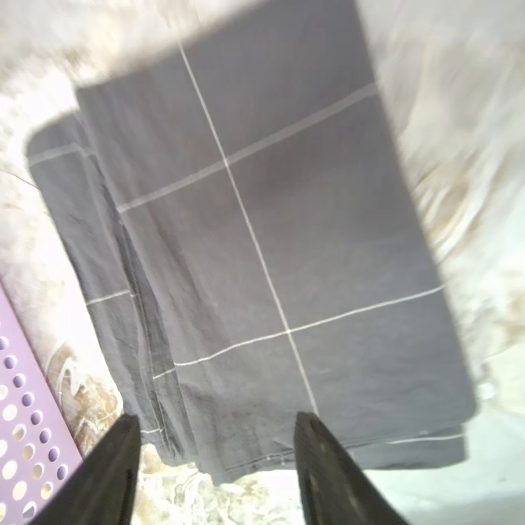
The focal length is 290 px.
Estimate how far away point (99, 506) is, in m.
0.066
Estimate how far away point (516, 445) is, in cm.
16.6
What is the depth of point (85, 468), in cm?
6.9
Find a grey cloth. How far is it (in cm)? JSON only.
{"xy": [218, 177], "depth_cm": 17.8}
